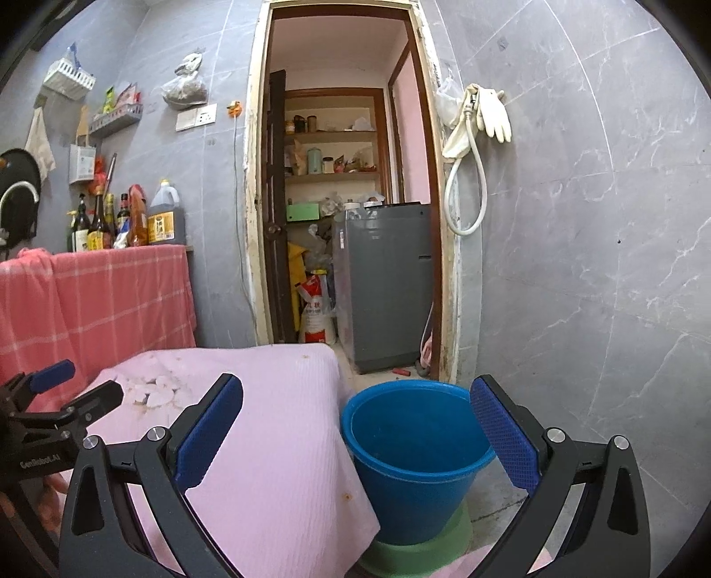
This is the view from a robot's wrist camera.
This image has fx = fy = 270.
I want to know how far the surface at (239, 75) is from the camera. Report lengths in cm. Just the number.
73.2
How far is the surface at (273, 100) from where the picture was taken? Report lengths in cm. Just the number.
148.4
What is the distance between the camera and the surface at (565, 154)? Report lengths in cm. Just the number.
45.6
Which has the larger depth value, the surface at (364, 426) or the surface at (153, 173)?
surface at (153, 173)
